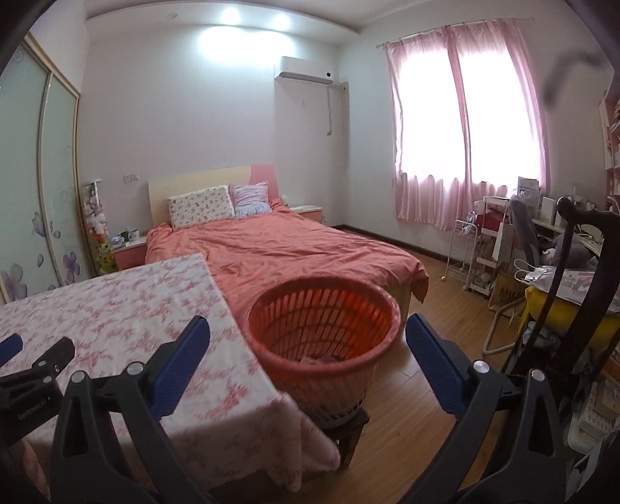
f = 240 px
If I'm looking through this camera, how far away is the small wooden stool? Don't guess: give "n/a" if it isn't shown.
1.4 ft
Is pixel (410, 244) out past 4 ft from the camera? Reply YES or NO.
YES
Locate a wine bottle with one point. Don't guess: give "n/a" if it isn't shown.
n/a
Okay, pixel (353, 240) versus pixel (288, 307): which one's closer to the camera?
pixel (288, 307)
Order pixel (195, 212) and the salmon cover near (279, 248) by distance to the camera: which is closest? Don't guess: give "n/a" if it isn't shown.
the salmon cover near (279, 248)
